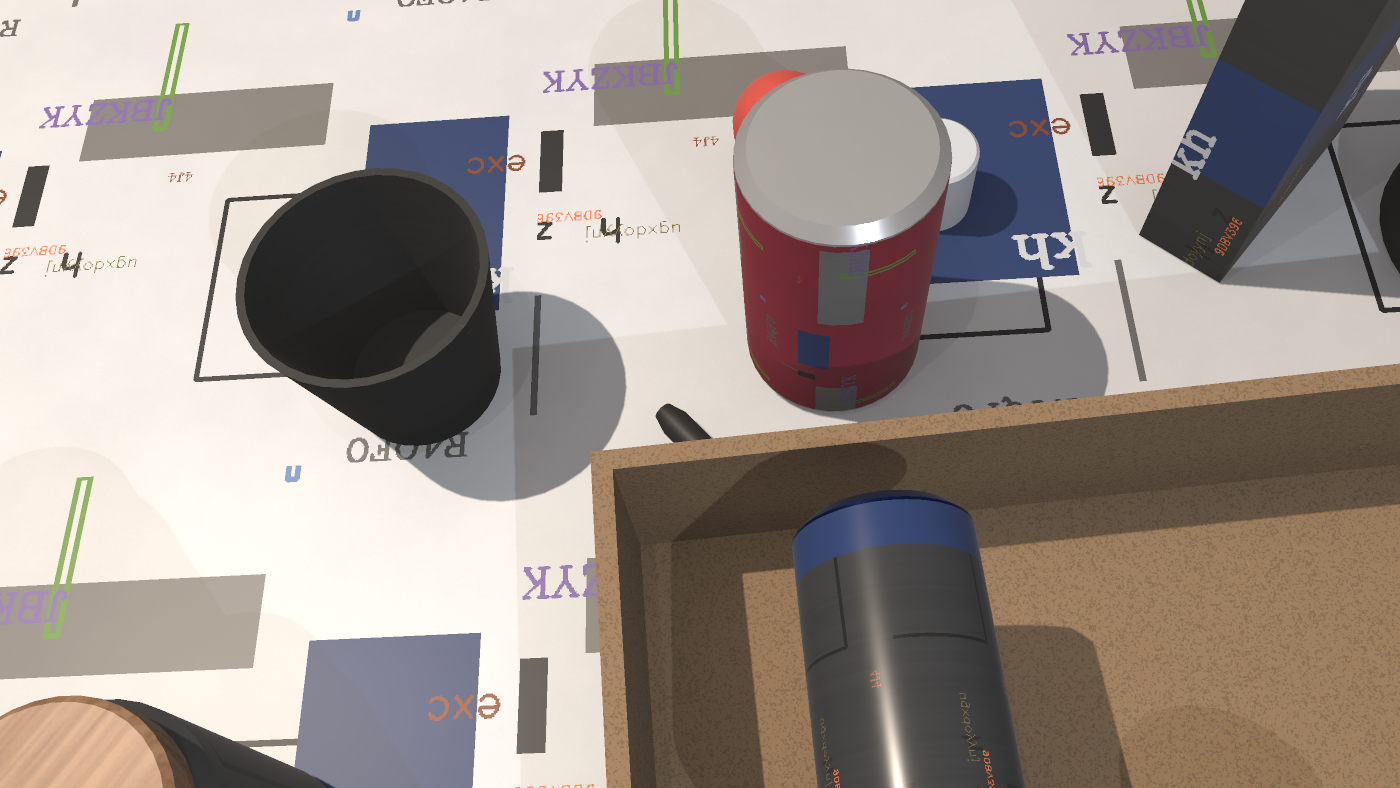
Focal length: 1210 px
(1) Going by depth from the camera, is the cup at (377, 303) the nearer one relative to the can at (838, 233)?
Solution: No.
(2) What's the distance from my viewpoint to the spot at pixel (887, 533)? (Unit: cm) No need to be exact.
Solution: 32 centimetres.
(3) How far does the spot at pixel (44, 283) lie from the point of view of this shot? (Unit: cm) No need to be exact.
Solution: 51 centimetres.
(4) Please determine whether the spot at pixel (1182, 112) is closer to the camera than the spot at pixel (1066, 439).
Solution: No.
